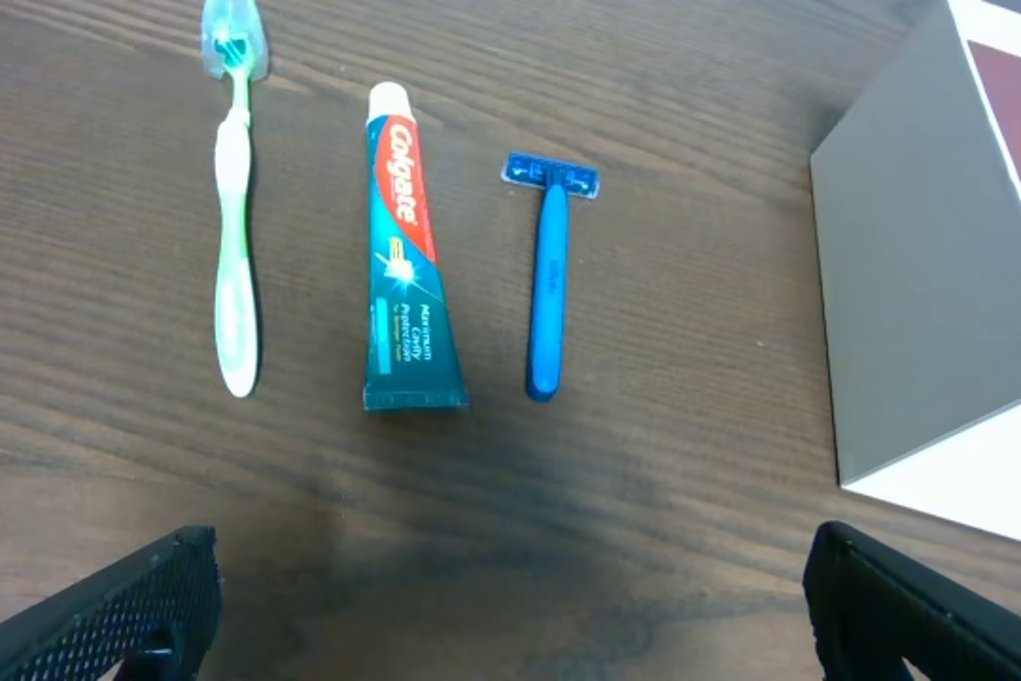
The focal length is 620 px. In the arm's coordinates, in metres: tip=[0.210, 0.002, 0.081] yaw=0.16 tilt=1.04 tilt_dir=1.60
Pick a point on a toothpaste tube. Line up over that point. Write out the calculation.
Toothpaste tube: pixel (415, 379)
Going straight down, the gripper lands at: (426, 636)
Gap right in the image ≈ -0.010 m
Gap up in the image ≈ 0.076 m
Image right, in the arm's axes = (cos(yaw), sin(yaw)) = (cos(0.16), sin(0.16)) = (0.987, 0.159)
Image up, in the arm's axes = (-sin(yaw), cos(yaw)) = (-0.159, 0.987)
Move = gap right × image right + gap up × image up = -0.010 × (0.987, 0.159) + 0.076 × (-0.159, 0.987) = (-0.022, 0.073) m
New position = tip + move = (0.210, 0.002) + (-0.022, 0.073) = (0.188, 0.075) m
Length of the move = √((-0.022)² + 0.073²) = 0.076 m
Already lined up (within 0.02 m)? 0.076 ≥ 0.02, so no
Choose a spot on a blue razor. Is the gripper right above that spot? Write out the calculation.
Blue razor: pixel (562, 178)
Going straight down, the gripper lands at: (426, 636)
Gap right in the image ≈ 0.045 m
Gap up in the image ≈ 0.181 m
Image right, in the arm's axes = (cos(yaw), sin(yaw)) = (cos(0.16), sin(0.16)) = (0.987, 0.159)
Image up, in the arm's axes = (-sin(yaw), cos(yaw)) = (-0.159, 0.987)
Move = gap right × image right + gap up × image up = 0.045 × (0.987, 0.159) + 0.181 × (-0.159, 0.987) = (0.016, 0.186) m
New position = tip + move = (0.210, 0.002) + (0.016, 0.186) = (0.226, 0.188) m
Length of the move = √(0.016² + 0.186²) = 0.187 m
Lined up (within 0.02 m)? 0.187 ≥ 0.02, so no
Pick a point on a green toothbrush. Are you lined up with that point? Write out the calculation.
Green toothbrush: pixel (235, 38)
Going straight down, the gripper lands at: (426, 636)
Gap right in the image ≈ -0.100 m
Gap up in the image ≈ 0.224 m
Image right, in the arm's axes = (cos(yaw), sin(yaw)) = (cos(0.16), sin(0.16)) = (0.987, 0.159)
Image up, in the arm's axes = (-sin(yaw), cos(yaw)) = (-0.159, 0.987)
Move = gap right × image right + gap up × image up = -0.100 × (0.987, 0.159) + 0.224 × (-0.159, 0.987) = (-0.134, 0.205) m
New position = tip + move = (0.210, 0.002) + (-0.134, 0.205) = (0.076, 0.207) m
Length of the move = √((-0.134)² + 0.205²) = 0.245 m
Lined up (within 0.02 m)? 0.245 ≥ 0.02, so no
